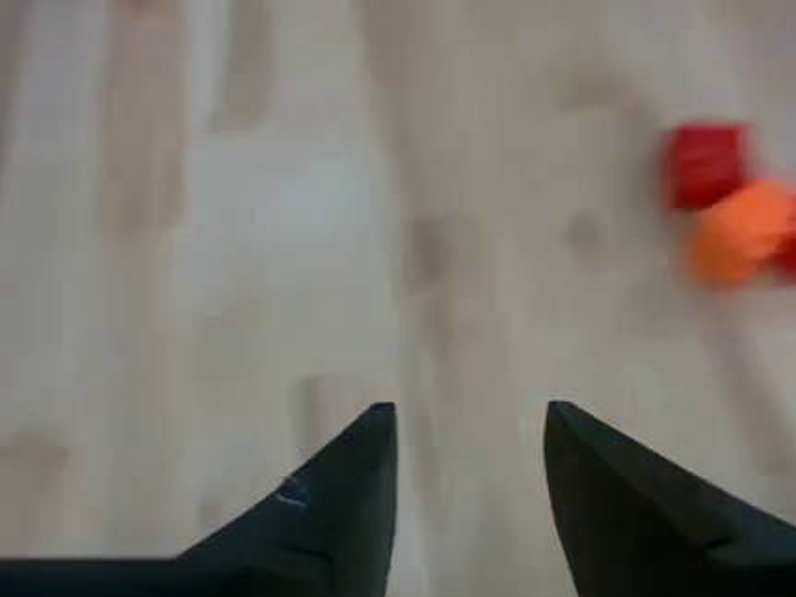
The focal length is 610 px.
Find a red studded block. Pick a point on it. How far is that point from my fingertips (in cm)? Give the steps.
Where the fingertips would meet: pixel (485, 435), depth ≈ 10.9 cm
Red studded block: pixel (703, 151), depth ≈ 24.9 cm
Ahead = object depth - fingertip depth = 24.9 - 10.9 = 14.0 cm
Right of the fingertips ≈ 10.4 cm
Down from the fingertips ≈ -9.3 cm
Total distance = sqrt(ahead^2 + right^2 + down^2) = sqrt(14.0^2 + 10.4^2 + (-9.3)^2) = 19.8 cm
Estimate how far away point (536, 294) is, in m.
0.249
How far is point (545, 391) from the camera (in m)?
0.232
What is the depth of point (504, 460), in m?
0.222
